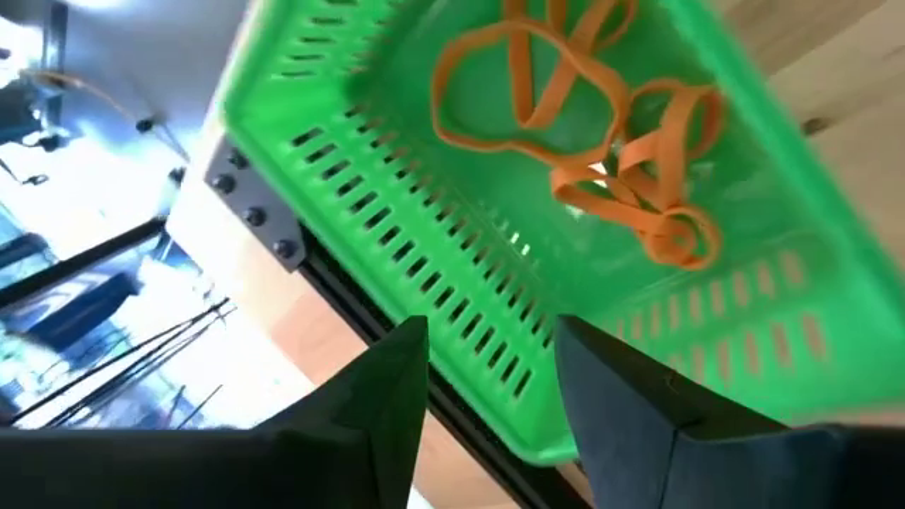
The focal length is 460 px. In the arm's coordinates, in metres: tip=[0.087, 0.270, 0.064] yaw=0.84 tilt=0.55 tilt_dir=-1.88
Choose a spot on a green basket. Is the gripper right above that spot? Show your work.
Green basket: pixel (441, 224)
Where the gripper would land: (580, 222)
Gap right in the image ≈ -0.046 m
Gap up in the image ≈ -0.005 m
Image right, in the arm's axes = (cos(yaw), sin(yaw)) = (cos(0.84), sin(0.84)) = (0.667, 0.745)
Image up, in the arm's axes = (-sin(yaw), cos(yaw)) = (-0.745, 0.667)
Move = gap right · image right + gap up · image up = -0.046 · (0.667, 0.745) + (-0.005) · (-0.745, 0.667) = (-0.027, -0.038) m
Target = tip + move = (0.087, 0.270) + (-0.027, -0.038) = (0.060, 0.232) m
Length of the move = √((-0.027)² + (-0.038)²) = 0.047 m
Lined up (within 0.02 m)? 0.047 ≥ 0.02, so no
